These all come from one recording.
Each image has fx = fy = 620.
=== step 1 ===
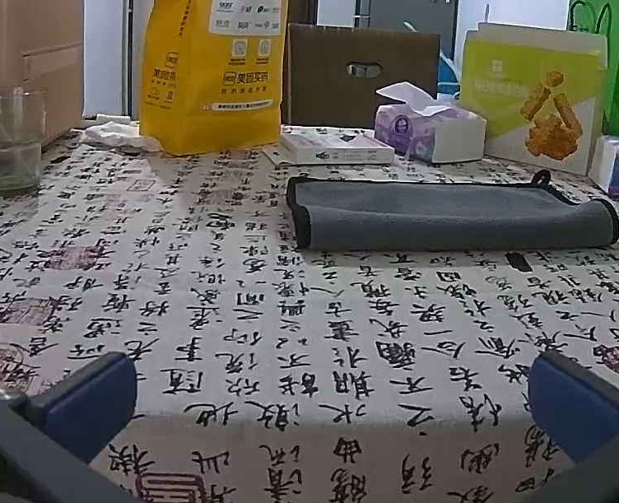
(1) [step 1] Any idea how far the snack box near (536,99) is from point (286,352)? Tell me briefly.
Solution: Estimated: 61 cm.
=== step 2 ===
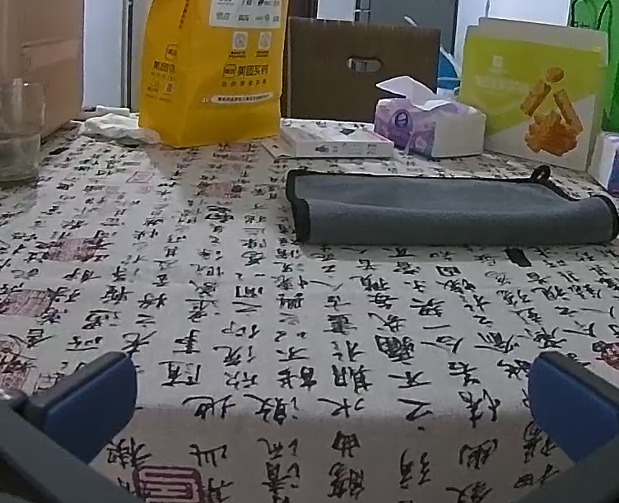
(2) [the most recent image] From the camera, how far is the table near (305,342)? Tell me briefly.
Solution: Looks like 34 cm.
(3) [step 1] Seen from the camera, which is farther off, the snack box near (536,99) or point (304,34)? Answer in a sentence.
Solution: Point (304,34) is the farther one.
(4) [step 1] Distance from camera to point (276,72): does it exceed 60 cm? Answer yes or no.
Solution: yes
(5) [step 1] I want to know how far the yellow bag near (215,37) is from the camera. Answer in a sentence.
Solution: I'd say 72 cm.
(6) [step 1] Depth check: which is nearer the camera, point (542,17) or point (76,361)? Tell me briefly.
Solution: point (76,361)
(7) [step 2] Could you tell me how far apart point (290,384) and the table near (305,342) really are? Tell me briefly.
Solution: approx 4 cm
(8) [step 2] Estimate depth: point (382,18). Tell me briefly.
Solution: About 322 cm from the camera.
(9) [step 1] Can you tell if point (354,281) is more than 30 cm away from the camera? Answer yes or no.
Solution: yes
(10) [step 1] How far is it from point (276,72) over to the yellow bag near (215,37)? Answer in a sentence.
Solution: I'd say 12 cm.
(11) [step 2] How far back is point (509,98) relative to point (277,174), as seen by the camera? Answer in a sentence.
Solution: I'd say 15 cm.
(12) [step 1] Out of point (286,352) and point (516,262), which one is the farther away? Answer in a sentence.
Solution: It's point (516,262).
